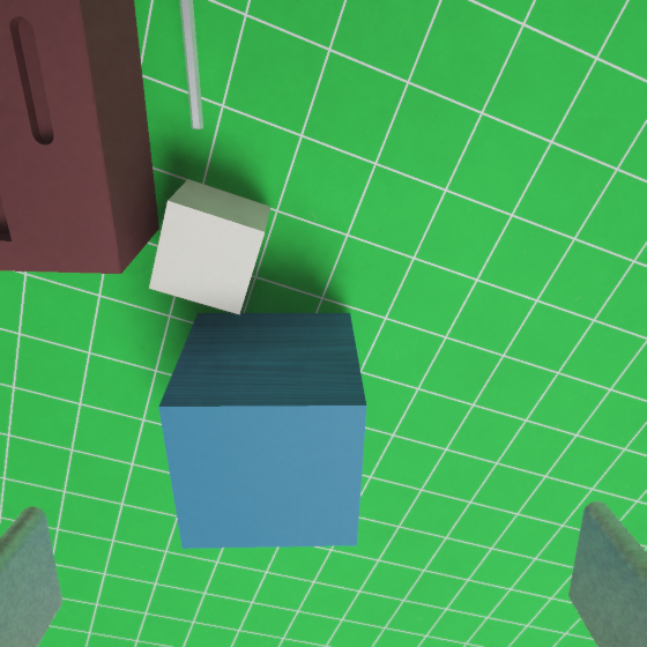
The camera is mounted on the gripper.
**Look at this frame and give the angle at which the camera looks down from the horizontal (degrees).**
62

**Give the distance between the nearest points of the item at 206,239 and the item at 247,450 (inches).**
0.6

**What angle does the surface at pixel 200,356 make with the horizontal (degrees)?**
90

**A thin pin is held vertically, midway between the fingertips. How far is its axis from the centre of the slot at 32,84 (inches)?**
3.9

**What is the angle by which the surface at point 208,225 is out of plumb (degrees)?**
90

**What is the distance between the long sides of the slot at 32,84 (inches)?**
0.2

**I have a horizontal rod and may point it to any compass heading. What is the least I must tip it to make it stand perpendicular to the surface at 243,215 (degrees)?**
0

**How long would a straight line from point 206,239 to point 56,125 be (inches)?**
2.0

